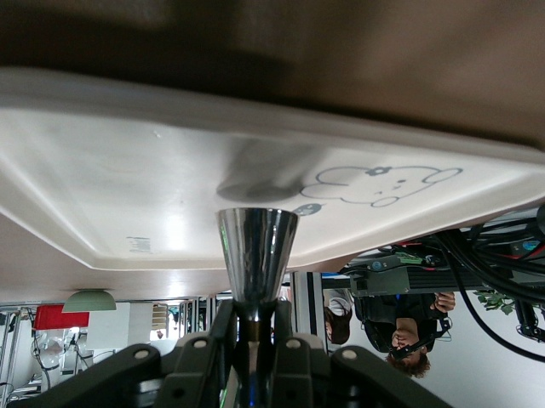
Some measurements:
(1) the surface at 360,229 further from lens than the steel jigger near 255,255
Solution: Yes.
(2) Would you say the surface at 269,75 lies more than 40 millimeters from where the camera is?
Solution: Yes.
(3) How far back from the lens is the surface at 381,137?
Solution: About 105 millimeters from the camera.
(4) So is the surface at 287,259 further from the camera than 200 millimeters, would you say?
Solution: No.
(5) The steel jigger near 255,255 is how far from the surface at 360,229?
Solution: About 132 millimeters, straight-line.
